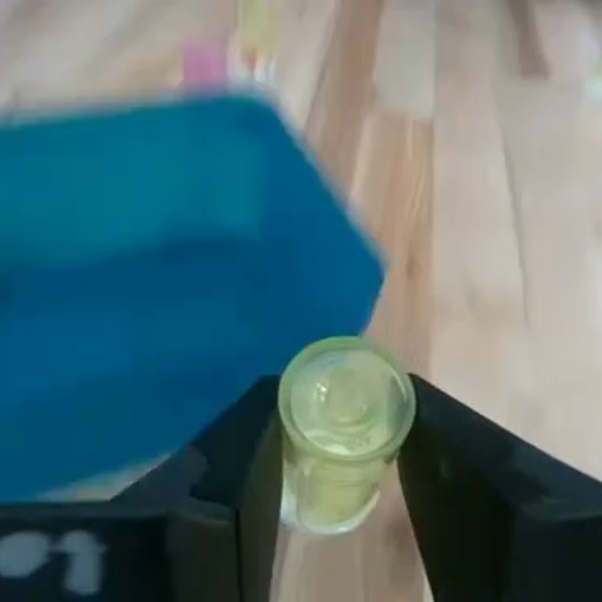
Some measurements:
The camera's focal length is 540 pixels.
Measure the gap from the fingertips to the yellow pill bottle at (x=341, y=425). 2.1 centimetres.
